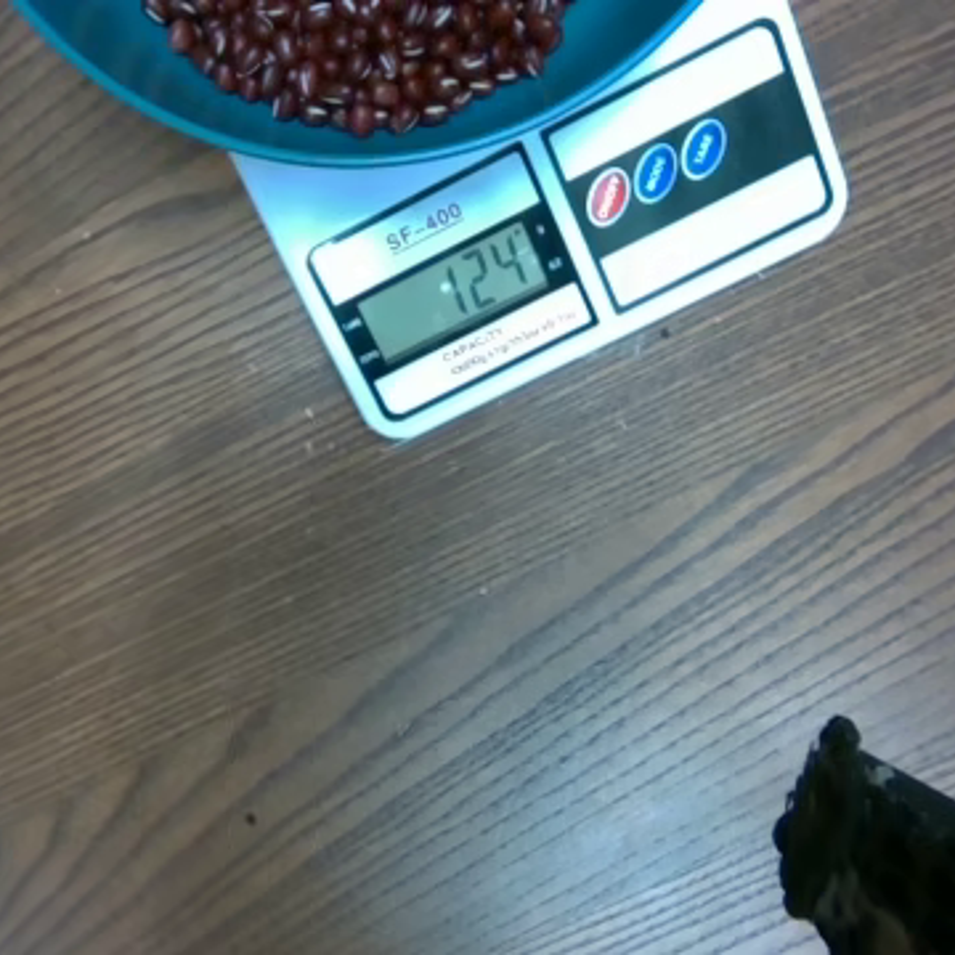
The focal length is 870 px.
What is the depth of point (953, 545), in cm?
27.6
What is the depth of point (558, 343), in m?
0.254
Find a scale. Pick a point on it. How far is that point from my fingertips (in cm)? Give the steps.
Where the fingertips would meet: at (390, 784), depth ~ 9.5 cm
Scale: at (486, 261), depth ~ 24.7 cm
Ahead = object depth - fingertip depth = 24.7 - 9.5 = 15.2 cm
Right of the fingertips ~ 2.6 cm
Down from the fingertips ~ -9.6 cm
Total distance = sqrt(ahead**2 + right**2 + down**2) = sqrt(15.2**2 + 2.6**2 + (-9.6)**2) = 18.2 cm
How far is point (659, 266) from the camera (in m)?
0.248
